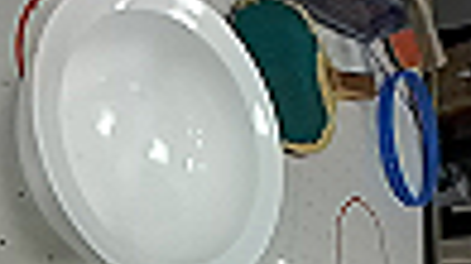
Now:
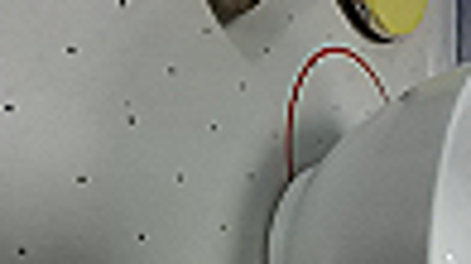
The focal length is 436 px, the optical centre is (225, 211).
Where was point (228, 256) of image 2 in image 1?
out of view
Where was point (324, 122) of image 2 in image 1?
hidden
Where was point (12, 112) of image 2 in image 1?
out of view
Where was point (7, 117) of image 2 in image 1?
out of view
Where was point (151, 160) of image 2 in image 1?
out of view
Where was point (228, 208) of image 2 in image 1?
out of view
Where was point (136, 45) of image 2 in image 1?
out of view
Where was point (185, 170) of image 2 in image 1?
out of view
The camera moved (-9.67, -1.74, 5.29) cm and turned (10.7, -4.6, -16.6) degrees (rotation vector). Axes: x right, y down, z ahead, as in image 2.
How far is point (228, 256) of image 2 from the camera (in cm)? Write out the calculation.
In image 1: out of view, so can't triangulate
Depth by eye: about 16.1 cm
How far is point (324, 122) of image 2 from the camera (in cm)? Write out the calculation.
In image 1: hidden, so can't triangulate
Depth by eye: about 21.4 cm
